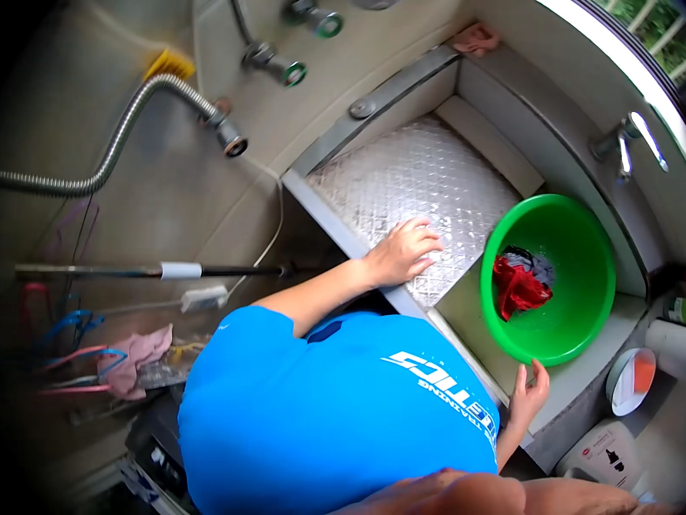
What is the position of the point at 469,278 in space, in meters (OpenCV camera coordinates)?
(0.316, 0.051, 0.606)

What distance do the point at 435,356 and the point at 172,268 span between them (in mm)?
407

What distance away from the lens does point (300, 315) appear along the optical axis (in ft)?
1.190

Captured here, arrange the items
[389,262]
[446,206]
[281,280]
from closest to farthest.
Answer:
[389,262], [446,206], [281,280]

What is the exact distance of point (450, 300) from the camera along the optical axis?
2.052 ft

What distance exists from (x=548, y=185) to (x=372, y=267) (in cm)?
52.1

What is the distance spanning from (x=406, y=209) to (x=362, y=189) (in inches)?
3.71

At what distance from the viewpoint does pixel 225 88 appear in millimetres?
255

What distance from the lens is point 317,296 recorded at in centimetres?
37.8

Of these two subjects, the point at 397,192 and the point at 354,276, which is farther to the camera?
the point at 397,192

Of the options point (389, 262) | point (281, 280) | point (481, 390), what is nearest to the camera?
point (481, 390)

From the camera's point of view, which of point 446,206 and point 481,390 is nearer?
point 481,390

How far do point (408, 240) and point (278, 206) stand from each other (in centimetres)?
32.9

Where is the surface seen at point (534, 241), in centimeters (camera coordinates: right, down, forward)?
(48.4, -4.5, 54.4)

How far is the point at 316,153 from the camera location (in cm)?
48.8

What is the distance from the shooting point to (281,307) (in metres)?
0.362

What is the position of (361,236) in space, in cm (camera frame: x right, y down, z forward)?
(3.3, -3.7, 46.8)

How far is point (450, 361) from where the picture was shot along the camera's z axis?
26.9 centimetres

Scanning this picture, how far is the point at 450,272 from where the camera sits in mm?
455

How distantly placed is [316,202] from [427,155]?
0.276 meters

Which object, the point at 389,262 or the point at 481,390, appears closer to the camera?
the point at 481,390

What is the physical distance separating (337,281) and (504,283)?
1.321ft

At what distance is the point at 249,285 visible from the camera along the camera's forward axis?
2.633 feet
